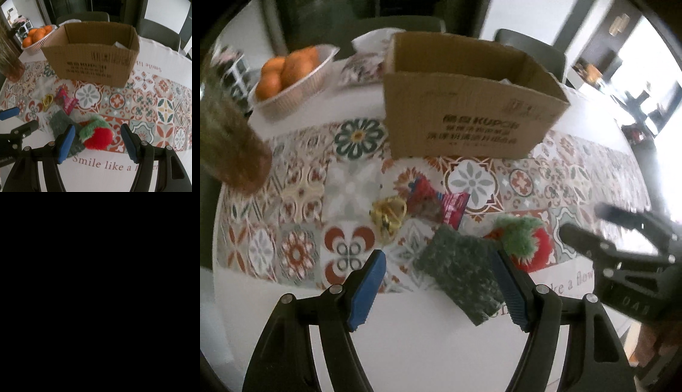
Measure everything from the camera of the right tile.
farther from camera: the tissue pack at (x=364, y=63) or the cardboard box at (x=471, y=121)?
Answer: the tissue pack
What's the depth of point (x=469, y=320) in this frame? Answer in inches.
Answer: 8.6 in
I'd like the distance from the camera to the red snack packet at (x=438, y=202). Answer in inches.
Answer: 9.4 in
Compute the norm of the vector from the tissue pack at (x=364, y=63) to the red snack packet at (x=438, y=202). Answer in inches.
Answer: 13.4 in
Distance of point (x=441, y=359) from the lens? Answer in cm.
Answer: 19.4 cm
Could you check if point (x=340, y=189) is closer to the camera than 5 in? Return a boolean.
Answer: false
